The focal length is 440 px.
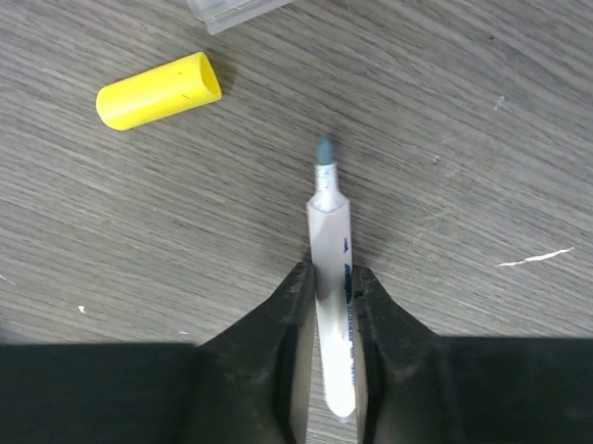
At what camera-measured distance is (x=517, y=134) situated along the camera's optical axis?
12.3 centimetres

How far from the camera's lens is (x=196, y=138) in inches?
5.20

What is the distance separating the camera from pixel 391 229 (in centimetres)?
14.1

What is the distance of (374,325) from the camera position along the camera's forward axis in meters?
0.092

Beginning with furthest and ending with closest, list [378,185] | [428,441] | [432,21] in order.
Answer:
[378,185], [432,21], [428,441]

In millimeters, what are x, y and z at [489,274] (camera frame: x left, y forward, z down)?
(-66, 146, 18)

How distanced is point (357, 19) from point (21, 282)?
0.142m

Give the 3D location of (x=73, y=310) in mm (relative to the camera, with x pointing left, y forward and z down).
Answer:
(80, 167, 32)

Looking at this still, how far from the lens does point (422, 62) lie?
4.57 inches

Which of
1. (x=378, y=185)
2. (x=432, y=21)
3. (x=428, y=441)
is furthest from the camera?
(x=378, y=185)

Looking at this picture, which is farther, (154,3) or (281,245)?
(281,245)

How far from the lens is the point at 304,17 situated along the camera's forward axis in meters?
0.114

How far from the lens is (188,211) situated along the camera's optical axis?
144 mm

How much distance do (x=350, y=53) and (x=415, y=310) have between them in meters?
0.090

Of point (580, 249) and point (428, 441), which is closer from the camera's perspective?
point (428, 441)

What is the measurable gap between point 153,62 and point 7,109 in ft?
0.152

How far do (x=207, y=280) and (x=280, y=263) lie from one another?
0.027 meters

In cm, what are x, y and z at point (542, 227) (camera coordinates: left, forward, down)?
(-8.0, 13.6, 0.2)

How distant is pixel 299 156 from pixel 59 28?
0.233 feet

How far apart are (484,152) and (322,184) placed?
49mm

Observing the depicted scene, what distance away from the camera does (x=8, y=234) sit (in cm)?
15.3

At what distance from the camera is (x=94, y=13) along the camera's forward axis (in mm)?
118
